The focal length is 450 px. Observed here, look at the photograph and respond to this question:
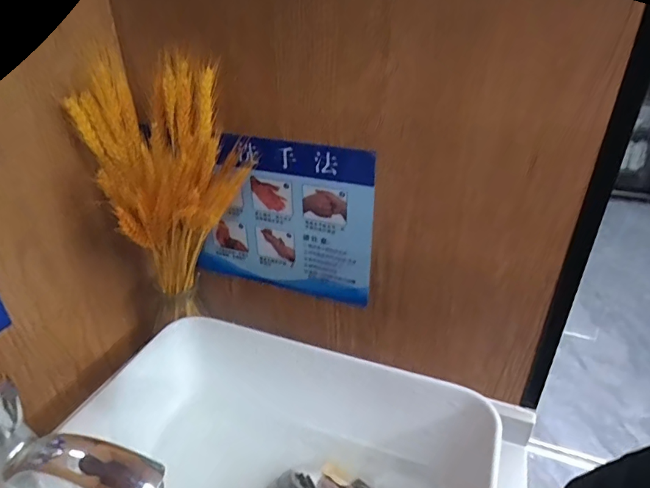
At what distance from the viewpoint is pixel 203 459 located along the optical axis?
0.50 meters

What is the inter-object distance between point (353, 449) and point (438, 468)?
3.53 inches

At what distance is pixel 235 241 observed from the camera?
575mm

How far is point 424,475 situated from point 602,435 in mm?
1383

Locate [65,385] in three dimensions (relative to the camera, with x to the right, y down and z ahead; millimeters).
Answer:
(-297, 162, 512)

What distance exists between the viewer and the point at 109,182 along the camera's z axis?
42.7cm

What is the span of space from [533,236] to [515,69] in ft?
0.61

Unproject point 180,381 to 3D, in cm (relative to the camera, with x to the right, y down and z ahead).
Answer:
(-16.5, 15.7, 51.0)

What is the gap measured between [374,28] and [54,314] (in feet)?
1.43

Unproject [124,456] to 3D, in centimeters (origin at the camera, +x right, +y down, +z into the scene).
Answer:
(-12.2, 13.0, 27.2)

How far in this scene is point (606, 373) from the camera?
1635 mm

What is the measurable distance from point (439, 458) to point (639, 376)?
1.59 metres

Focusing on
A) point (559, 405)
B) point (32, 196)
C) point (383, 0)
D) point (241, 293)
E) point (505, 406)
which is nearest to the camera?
point (383, 0)

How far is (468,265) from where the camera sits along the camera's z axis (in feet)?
1.55

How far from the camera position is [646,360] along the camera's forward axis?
167.1cm

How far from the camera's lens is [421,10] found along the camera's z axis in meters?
0.35

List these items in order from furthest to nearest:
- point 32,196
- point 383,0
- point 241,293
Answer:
1. point 241,293
2. point 32,196
3. point 383,0

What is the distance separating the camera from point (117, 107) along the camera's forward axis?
471 mm

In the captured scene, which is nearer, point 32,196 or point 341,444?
point 32,196

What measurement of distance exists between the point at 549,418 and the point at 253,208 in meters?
1.48

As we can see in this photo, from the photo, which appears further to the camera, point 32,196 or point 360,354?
point 360,354

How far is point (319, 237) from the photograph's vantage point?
523 mm

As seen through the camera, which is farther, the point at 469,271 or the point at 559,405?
the point at 559,405
